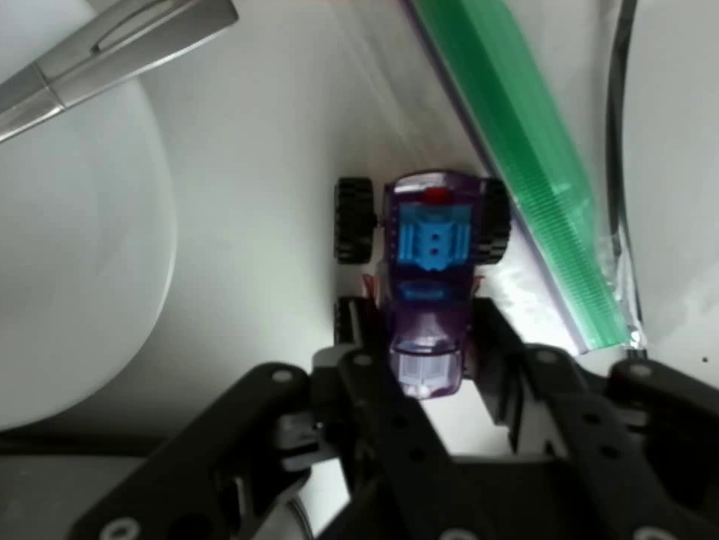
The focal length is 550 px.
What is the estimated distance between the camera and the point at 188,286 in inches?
7.31

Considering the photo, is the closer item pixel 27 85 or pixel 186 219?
pixel 27 85

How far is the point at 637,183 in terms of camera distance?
0.185 meters

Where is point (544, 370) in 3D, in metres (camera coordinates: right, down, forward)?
(0.041, 0.022, 0.124)

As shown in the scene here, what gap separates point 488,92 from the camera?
0.167m

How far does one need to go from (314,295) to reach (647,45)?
0.128 metres

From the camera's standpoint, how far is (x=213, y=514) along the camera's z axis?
0.273ft

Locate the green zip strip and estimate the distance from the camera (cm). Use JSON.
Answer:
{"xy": [536, 187], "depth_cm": 17.7}

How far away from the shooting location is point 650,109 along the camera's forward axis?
177mm

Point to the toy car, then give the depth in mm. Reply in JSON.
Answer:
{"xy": [434, 244], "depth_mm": 143}

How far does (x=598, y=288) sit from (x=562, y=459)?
0.361 feet

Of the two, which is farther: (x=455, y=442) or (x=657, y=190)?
(x=455, y=442)

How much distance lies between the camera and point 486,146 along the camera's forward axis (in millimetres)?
173

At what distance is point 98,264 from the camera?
175 mm

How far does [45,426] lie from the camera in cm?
19.9

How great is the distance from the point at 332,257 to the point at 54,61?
10.0 centimetres

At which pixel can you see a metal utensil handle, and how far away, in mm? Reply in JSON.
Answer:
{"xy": [50, 91], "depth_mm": 150}

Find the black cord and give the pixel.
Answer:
(615, 150)

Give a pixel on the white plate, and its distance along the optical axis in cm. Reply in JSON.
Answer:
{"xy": [88, 262], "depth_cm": 17.5}

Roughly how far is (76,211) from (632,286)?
0.616 feet

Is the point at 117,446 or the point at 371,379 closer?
the point at 371,379

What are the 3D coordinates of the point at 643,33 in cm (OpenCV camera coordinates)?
(8.4, -7.0, 16.9)
